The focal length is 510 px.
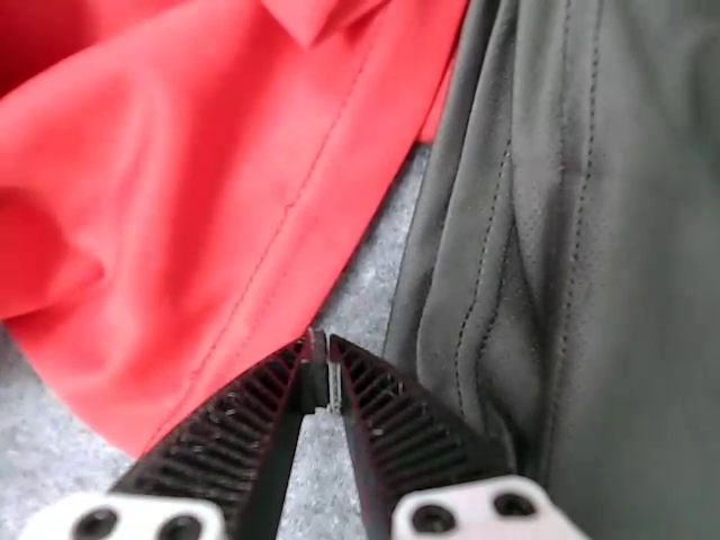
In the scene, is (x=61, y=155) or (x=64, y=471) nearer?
(x=61, y=155)

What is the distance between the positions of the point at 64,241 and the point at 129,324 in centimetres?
2.7

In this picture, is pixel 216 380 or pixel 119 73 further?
pixel 216 380

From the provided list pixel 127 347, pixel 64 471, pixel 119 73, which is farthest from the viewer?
pixel 64 471

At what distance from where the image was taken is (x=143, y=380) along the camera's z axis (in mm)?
121

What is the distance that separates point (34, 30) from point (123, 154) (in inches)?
1.20

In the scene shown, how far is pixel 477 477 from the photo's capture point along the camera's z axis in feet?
0.264

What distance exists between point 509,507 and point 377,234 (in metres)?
0.068

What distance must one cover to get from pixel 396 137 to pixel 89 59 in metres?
0.062

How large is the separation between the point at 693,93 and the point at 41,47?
14.0 cm

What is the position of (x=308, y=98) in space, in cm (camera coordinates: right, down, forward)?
(-0.8, -3.5, 10.9)

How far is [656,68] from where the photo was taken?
0.371 ft

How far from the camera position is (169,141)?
3.90 inches

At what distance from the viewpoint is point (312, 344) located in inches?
4.69

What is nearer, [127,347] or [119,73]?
[119,73]

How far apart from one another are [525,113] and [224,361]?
9.1cm

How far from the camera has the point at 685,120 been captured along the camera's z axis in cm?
11.6

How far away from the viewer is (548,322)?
12.3cm

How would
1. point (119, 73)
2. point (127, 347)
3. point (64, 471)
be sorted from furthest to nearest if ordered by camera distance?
point (64, 471) → point (127, 347) → point (119, 73)

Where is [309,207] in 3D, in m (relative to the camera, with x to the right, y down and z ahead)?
(-0.008, -0.013, 0.114)

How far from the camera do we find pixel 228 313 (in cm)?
12.1

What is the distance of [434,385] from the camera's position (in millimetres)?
124

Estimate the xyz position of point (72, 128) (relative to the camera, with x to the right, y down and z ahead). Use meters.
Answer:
(-0.053, -0.026, 0.100)
